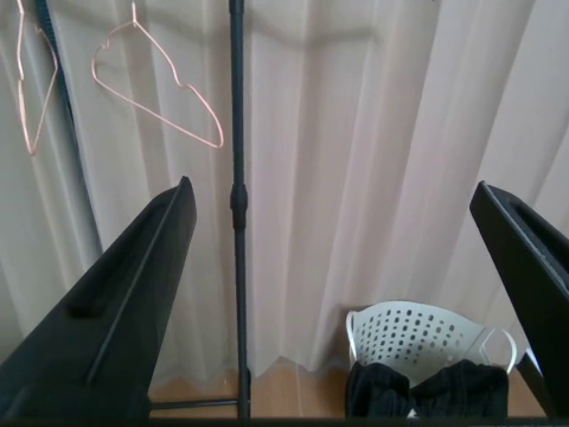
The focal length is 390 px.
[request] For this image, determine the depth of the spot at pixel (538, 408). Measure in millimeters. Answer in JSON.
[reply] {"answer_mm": 1260}
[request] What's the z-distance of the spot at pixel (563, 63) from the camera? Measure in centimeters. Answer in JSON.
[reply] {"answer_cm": 80.3}
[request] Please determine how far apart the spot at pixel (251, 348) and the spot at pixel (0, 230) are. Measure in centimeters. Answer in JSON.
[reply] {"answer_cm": 74.7}
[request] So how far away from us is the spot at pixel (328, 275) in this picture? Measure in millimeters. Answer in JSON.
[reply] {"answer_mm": 1091}
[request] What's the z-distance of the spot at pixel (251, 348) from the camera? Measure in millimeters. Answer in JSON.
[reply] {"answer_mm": 1240}
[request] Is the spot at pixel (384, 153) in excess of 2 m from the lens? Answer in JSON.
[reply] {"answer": false}
